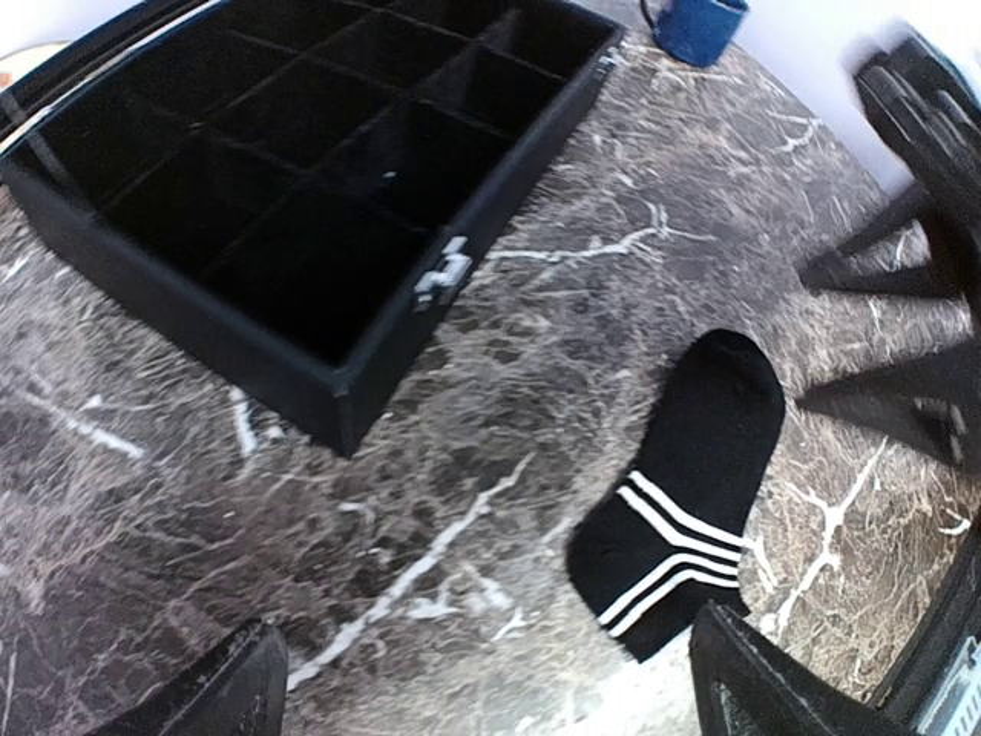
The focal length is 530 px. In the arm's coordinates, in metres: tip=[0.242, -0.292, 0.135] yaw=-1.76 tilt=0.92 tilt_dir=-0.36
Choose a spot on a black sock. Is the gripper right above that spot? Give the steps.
Black sock: pixel (655, 551)
Going straight down, the gripper lands at: (424, 637)
Error right in the image ≈ 0.107 m
Error up in the image ≈ 0.036 m
Image right, in the arm's axes = (cos(yaw), sin(yaw)) = (cos(-1.76), sin(-1.76)) = (-0.188, -0.982)
Image up, in the arm's axes = (-sin(yaw), cos(yaw)) = (0.982, -0.188)
Move = error right × image right + error up × image up = 0.107 × (-0.188, -0.982) + 0.036 × (0.982, -0.188) = (0.015, -0.112) m
Target = tip + move = (0.242, -0.292) + (0.015, -0.112) = (0.257, -0.404) m
Length of the move = √(0.015² + (-0.112)²) = 0.113 m
Lined up (within 0.02 m)? 0.113 ≥ 0.02, so no
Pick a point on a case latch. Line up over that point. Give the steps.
Case latch: pixel (437, 284)
Going straight down, the gripper lands at: (424, 637)
Error right in the image ≈ -0.006 m, after correcting for the viewing angle (in raw pixels, the point is right of the landing spot)
Error up in the image ≈ 0.122 m
Image right, in the arm's axes = (cos(yaw), sin(yaw)) = (cos(-1.76), sin(-1.76)) = (-0.188, -0.982)
Image up, in the arm's axes = (-sin(yaw), cos(yaw)) = (0.982, -0.188)
Move = error right × image right + error up × image up = -0.006 × (-0.188, -0.982) + 0.122 × (0.982, -0.188) = (0.121, -0.017) m
Target = tip + move = (0.242, -0.292) + (0.121, -0.017) = (0.363, -0.309) m
Length of the move = √(0.121² + (-0.017)²) = 0.122 m
Lined up before moving (within 0.02 m)? 0.122 ≥ 0.02, so no
